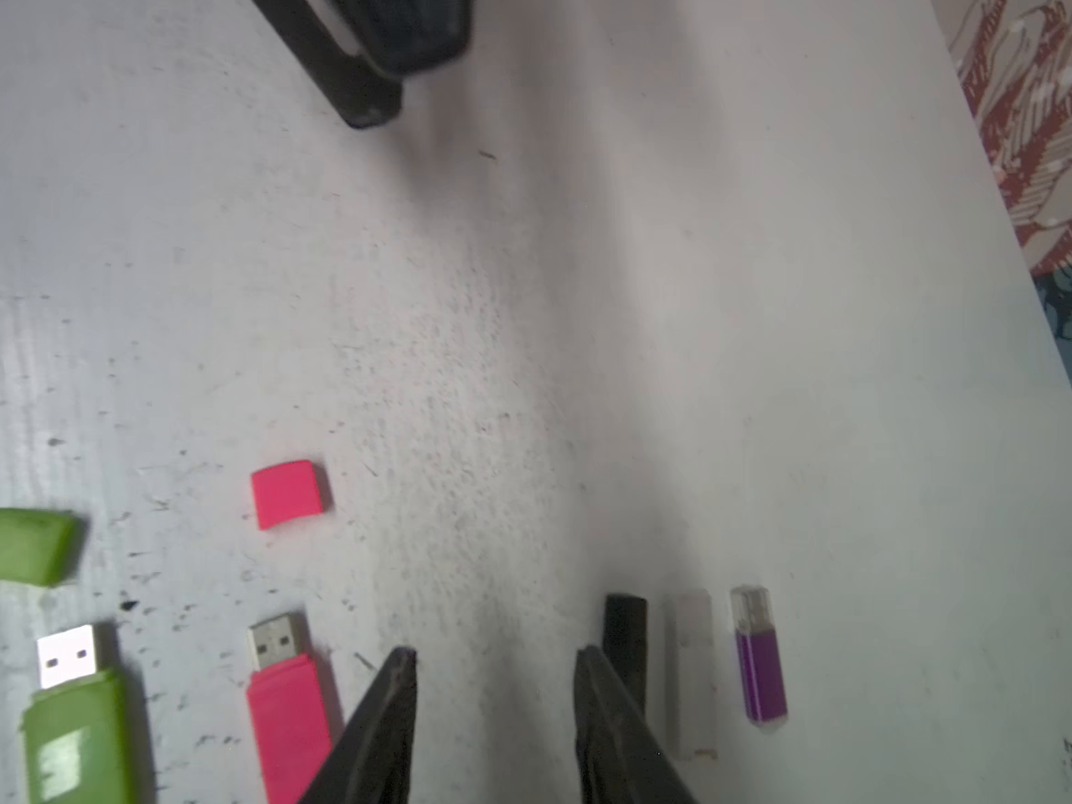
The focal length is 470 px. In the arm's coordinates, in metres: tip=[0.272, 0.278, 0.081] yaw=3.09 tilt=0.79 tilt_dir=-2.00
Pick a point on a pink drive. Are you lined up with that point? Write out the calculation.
Pink drive: pixel (288, 720)
Spot straight below the gripper: (428, 619)
Offset right in the image ≈ -0.041 m
Offset up in the image ≈ -0.022 m
Image right, in the arm's axes = (cos(yaw), sin(yaw)) = (cos(3.09), sin(3.09)) = (-0.999, 0.052)
Image up, in the arm's axes = (-sin(yaw), cos(yaw)) = (-0.052, -0.999)
Move = offset right × image right + offset up × image up = -0.041 × (-0.999, 0.052) + (-0.022) × (-0.052, -0.999) = (0.042, 0.020) m
Target = tip + move = (0.272, 0.278) + (0.042, 0.020) = (0.314, 0.298) m
Distance to move = √(0.042² + 0.020²) = 0.047 m
Lined up (within 0.02 m)? 0.047 ≥ 0.02, so no
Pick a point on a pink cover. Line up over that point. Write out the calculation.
Pink cover: pixel (291, 495)
Spot straight below the gripper: (428, 619)
Offset right in the image ≈ -0.046 m
Offset up in the image ≈ 0.037 m
Image right, in the arm's axes = (cos(yaw), sin(yaw)) = (cos(3.09), sin(3.09)) = (-0.999, 0.052)
Image up, in the arm's axes = (-sin(yaw), cos(yaw)) = (-0.052, -0.999)
Move = offset right × image right + offset up × image up = -0.046 × (-0.999, 0.052) + 0.037 × (-0.052, -0.999) = (0.044, -0.039) m
Target = tip + move = (0.272, 0.278) + (0.044, -0.039) = (0.316, 0.239) m
Distance to move = √(0.044² + (-0.039)²) = 0.059 m
Lined up before moving (within 0.02 m)? 0.059 ≥ 0.02, so no
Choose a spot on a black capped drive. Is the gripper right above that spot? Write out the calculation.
Black capped drive: pixel (624, 635)
Spot straight below the gripper: (428, 619)
Offset right in the image ≈ 0.072 m
Offset up in the image ≈ -0.007 m
Image right, in the arm's axes = (cos(yaw), sin(yaw)) = (cos(3.09), sin(3.09)) = (-0.999, 0.052)
Image up, in the arm's axes = (-sin(yaw), cos(yaw)) = (-0.052, -0.999)
Move = offset right × image right + offset up × image up = 0.072 × (-0.999, 0.052) + (-0.007) × (-0.052, -0.999) = (-0.072, 0.011) m
Target = tip + move = (0.272, 0.278) + (-0.072, 0.011) = (0.200, 0.289) m
Distance to move = √((-0.072)² + 0.011²) = 0.073 m
Lined up (within 0.02 m)? 0.073 ≥ 0.02, so no
